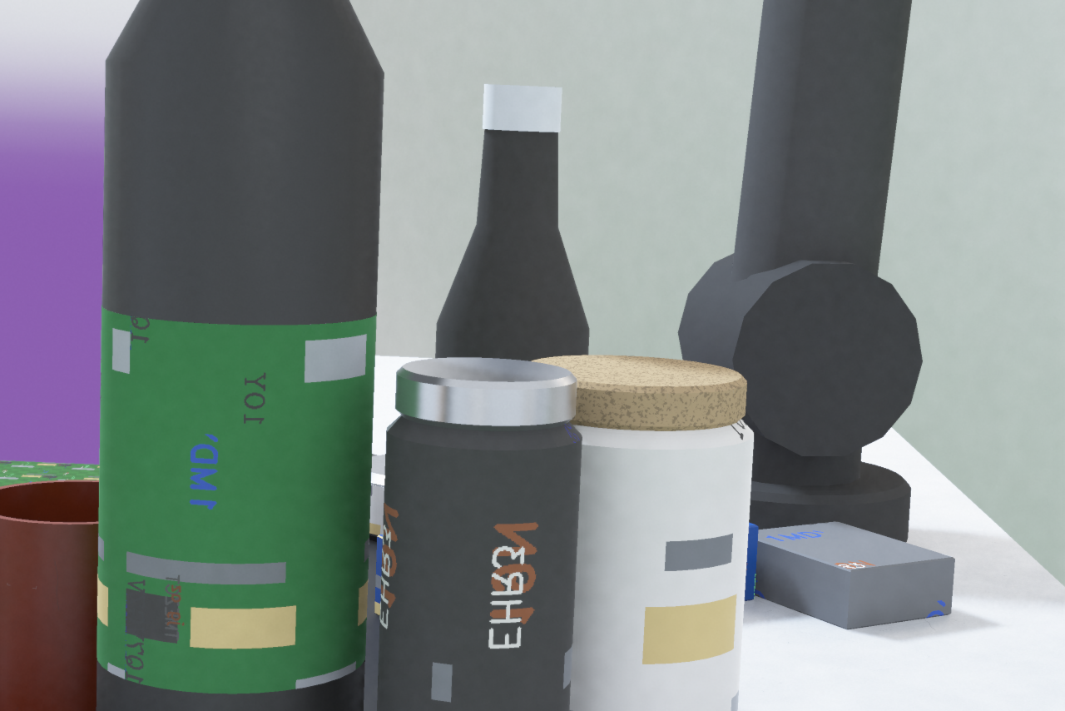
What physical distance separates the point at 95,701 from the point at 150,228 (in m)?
0.186

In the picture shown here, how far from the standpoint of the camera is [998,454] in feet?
13.731

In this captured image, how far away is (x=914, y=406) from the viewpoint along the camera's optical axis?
435.8 centimetres

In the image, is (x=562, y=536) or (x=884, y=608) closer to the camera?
(x=562, y=536)

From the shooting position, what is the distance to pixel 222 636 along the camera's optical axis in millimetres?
598

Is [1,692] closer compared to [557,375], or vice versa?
[557,375]

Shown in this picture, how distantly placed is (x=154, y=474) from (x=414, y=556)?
8.4 centimetres

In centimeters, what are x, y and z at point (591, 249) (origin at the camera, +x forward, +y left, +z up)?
(519.5, -15.9, 28.4)

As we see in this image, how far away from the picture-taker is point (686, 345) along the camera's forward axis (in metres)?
1.063

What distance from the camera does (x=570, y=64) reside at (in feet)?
17.150

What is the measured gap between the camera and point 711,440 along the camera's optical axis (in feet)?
2.109

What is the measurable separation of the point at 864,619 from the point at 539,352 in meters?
0.230

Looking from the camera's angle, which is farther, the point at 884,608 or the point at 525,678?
the point at 884,608

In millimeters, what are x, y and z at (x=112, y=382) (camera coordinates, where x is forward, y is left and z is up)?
(606, 131, -8)

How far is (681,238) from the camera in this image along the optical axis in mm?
4922

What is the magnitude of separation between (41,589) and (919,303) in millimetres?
3812

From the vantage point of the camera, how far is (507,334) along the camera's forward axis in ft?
2.393

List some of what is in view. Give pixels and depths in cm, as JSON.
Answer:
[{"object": "box", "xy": [851, 575], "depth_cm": 85.7}]
